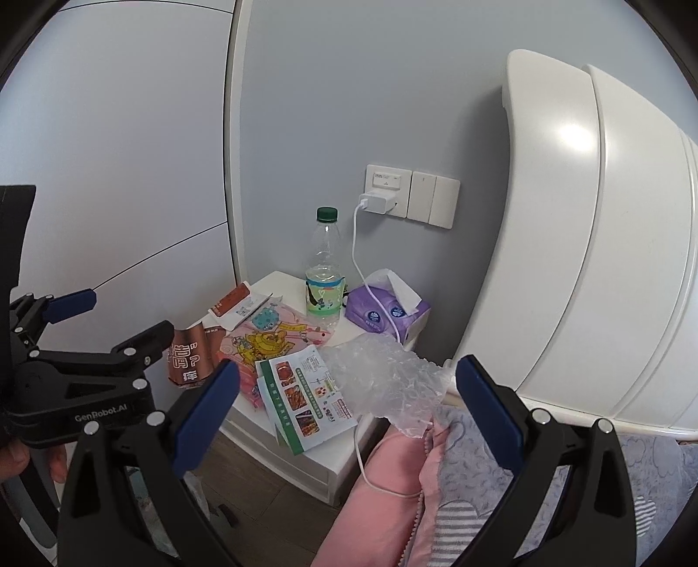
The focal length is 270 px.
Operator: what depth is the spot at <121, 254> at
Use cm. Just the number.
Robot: 37.0
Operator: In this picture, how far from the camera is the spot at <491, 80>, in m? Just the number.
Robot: 0.267
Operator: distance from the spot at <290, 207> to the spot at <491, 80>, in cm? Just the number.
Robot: 45.3
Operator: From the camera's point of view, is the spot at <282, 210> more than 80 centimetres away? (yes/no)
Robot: no
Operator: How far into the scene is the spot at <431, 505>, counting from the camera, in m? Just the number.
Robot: 0.210
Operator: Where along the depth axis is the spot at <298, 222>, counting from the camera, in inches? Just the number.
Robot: 21.3
